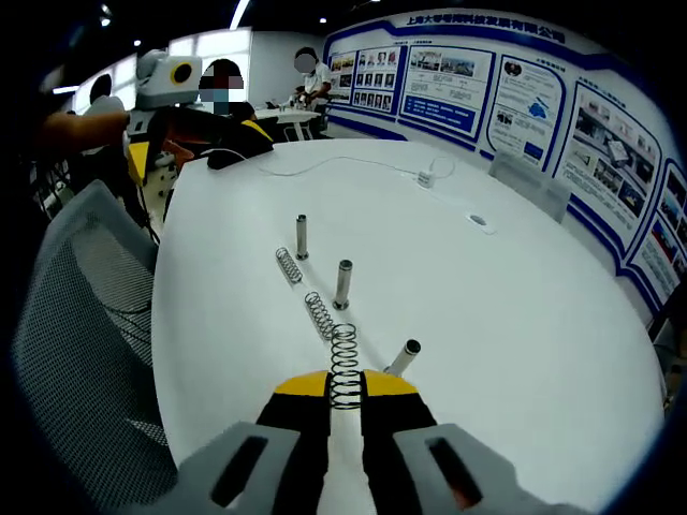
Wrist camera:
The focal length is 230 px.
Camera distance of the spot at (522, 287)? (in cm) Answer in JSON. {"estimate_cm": 29.2}
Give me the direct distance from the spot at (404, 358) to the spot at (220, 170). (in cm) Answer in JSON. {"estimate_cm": 63.7}
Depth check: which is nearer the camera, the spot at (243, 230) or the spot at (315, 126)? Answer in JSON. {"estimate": "spot at (243, 230)"}
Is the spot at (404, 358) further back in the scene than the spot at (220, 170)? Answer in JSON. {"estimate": false}
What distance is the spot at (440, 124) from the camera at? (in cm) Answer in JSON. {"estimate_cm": 201.6}
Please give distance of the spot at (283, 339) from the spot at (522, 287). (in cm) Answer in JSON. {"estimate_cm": 36.0}
